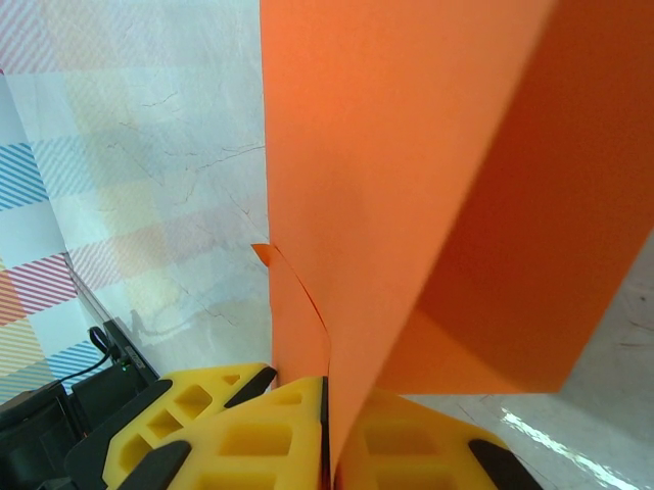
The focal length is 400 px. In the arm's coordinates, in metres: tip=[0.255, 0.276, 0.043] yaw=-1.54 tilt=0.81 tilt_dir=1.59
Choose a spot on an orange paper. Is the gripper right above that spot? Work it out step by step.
Orange paper: at (523, 211)
Spot straight below the gripper: (387, 354)
Offset right in the image ≈ 0.024 m
Offset up in the image ≈ 0.044 m
Image right, in the arm's axes = (cos(yaw), sin(yaw)) = (cos(-1.54), sin(-1.54)) = (0.031, -1.000)
Image up, in the arm's axes = (-sin(yaw), cos(yaw)) = (1.000, 0.031)
Move = offset right × image right + offset up × image up = 0.024 × (0.031, -1.000) + 0.044 × (1.000, 0.031) = (0.045, -0.023) m
Target = tip + move = (0.255, 0.276) + (0.045, -0.023) = (0.300, 0.253) m
Length of the move = √(0.045² + (-0.023)²) = 0.051 m
Lined up (within 0.02 m)? 0.051 ≥ 0.02, so no
